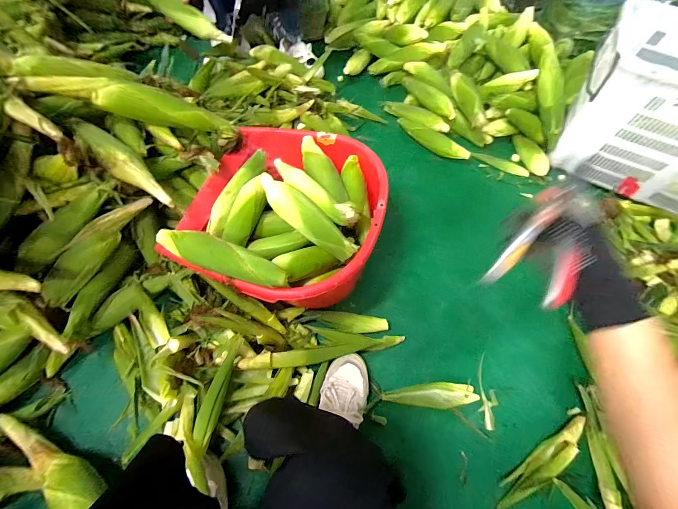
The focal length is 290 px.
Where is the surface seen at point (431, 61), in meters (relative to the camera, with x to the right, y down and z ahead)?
(0.348, -0.729, 1.109)

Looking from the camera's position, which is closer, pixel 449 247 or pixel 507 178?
pixel 449 247

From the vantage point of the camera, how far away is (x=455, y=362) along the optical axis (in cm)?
71.1

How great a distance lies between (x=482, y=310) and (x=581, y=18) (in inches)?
54.78

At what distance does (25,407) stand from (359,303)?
0.767 metres

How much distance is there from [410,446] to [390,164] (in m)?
0.820

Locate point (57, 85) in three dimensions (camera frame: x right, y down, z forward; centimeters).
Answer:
(-55.8, -33.4, 58.1)

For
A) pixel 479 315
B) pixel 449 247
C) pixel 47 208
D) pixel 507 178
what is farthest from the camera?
pixel 507 178

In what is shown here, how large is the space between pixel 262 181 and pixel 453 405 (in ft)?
2.163

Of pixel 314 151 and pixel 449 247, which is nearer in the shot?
pixel 314 151

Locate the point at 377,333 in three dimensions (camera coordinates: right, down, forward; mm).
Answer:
(96, 197, 727)

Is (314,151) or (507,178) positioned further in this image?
(507,178)

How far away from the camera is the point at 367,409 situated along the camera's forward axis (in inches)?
25.61

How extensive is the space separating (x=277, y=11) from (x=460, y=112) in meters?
0.716

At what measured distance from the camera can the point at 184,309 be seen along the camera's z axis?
2.378ft

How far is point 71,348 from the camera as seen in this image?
2.149 feet

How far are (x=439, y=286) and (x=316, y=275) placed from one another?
0.366m

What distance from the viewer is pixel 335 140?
0.766 meters

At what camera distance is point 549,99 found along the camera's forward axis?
2.946 ft

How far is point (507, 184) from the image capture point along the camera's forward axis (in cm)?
97.5

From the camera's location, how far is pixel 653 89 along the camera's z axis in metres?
0.719

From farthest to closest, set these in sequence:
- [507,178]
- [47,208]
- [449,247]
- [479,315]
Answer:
[507,178] → [449,247] → [479,315] → [47,208]

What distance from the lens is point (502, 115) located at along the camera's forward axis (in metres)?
0.986
